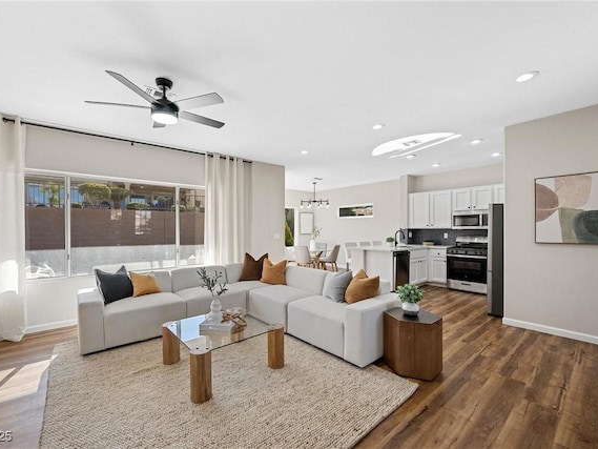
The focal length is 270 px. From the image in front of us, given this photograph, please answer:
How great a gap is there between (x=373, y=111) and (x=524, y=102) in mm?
1605

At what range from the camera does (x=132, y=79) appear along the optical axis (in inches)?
98.9

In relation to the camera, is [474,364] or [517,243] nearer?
[474,364]

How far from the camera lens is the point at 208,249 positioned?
5012 mm

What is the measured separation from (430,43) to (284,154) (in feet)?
11.0

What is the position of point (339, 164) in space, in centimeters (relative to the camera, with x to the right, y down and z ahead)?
(87, -130, 603)

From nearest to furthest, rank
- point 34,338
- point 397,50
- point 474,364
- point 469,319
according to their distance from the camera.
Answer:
1. point 397,50
2. point 474,364
3. point 34,338
4. point 469,319

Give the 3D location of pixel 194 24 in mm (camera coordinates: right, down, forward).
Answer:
(-714, -1361, 1847)

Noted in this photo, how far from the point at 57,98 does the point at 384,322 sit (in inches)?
163

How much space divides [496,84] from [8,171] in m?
5.57

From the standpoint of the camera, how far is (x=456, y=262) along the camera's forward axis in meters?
5.75

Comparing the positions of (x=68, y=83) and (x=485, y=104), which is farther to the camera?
(x=485, y=104)

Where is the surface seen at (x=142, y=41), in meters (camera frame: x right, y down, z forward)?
(-1.17, -1.36, 2.00)

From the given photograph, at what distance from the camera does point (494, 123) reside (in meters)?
3.74

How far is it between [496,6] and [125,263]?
5.18 meters

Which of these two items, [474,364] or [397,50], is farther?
[474,364]

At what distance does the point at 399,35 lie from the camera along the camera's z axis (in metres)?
2.00

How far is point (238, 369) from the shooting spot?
257 cm

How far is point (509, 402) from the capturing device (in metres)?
2.18

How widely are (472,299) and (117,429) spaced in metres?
5.53

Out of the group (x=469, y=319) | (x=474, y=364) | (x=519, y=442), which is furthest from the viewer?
(x=469, y=319)

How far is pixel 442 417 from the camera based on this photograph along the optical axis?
1.98 m

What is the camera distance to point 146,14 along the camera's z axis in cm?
174
